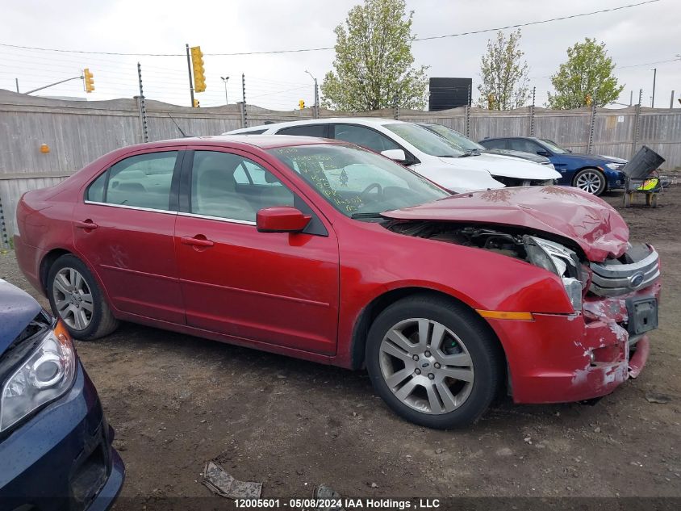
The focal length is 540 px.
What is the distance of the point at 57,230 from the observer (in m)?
4.12

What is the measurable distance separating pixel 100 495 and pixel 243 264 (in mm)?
1641

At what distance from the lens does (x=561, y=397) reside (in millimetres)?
2642

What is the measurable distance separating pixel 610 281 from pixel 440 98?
74.2 feet

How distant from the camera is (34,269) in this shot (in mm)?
4373

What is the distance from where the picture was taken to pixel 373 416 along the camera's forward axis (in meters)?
3.05

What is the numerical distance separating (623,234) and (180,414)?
285cm

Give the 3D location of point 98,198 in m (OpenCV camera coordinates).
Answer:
(-1.80, -0.43, 4.03)

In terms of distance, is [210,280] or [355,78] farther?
[355,78]

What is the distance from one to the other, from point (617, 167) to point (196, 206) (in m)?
11.7

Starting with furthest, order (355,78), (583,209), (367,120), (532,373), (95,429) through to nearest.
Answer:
(355,78) > (367,120) > (583,209) > (532,373) > (95,429)

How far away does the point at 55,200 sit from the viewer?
13.9ft

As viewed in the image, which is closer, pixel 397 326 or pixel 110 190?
pixel 397 326

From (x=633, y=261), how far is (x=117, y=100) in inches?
425

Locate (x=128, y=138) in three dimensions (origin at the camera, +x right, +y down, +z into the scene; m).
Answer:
(-4.52, -2.50, 11.53)

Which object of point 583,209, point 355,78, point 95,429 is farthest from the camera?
point 355,78

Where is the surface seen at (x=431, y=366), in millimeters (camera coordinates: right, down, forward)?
(472, 575, 2812)

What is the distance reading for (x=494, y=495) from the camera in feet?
7.75

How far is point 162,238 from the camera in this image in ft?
11.8

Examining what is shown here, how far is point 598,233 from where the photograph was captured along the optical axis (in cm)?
308

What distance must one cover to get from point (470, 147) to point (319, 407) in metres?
6.61

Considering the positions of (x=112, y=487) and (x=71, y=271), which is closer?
(x=112, y=487)

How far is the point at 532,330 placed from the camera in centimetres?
257
